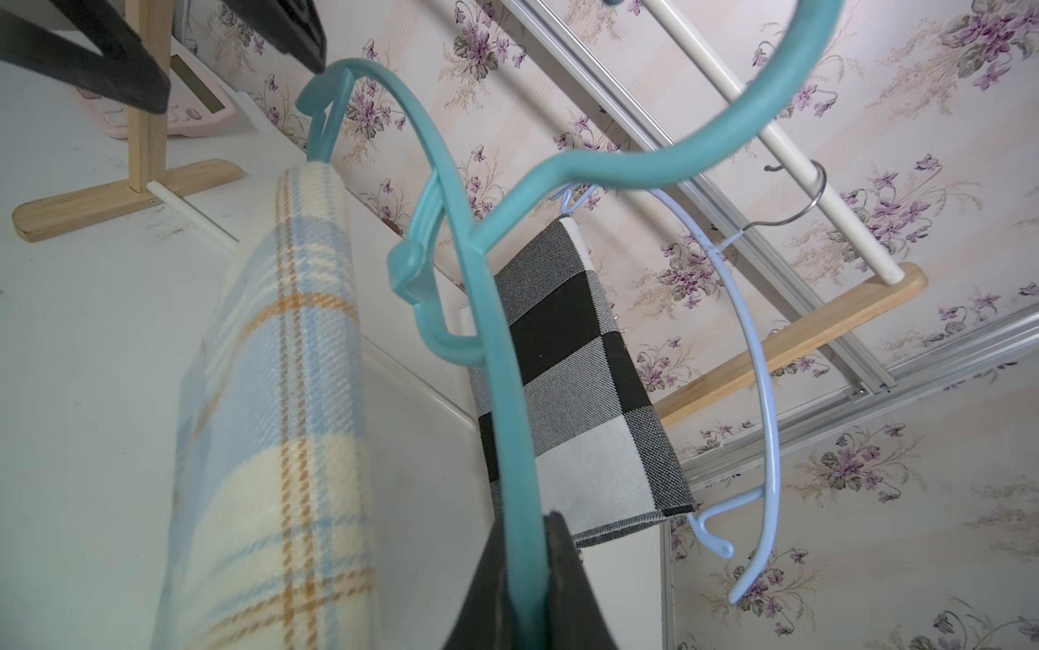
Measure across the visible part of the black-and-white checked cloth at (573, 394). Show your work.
True size ≈ 30.0 cm
Endpoints: (517, 255), (630, 533)
Size in the image = sqrt((630 - 517)^2 + (533 - 255)^2) = 300 px
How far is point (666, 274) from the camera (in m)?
0.60
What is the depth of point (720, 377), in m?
0.36
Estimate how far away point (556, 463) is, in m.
0.37
